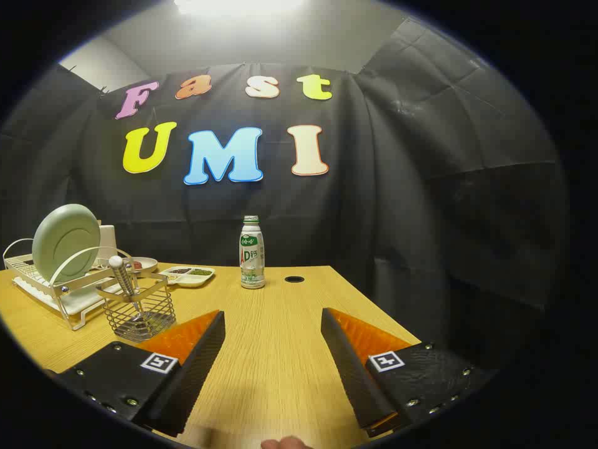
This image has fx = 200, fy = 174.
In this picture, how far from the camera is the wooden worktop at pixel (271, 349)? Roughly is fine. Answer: Looks like 20 cm.
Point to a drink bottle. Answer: (252, 253)
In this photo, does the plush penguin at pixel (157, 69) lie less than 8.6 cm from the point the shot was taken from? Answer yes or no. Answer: No plush penguin in view, so I can't say.
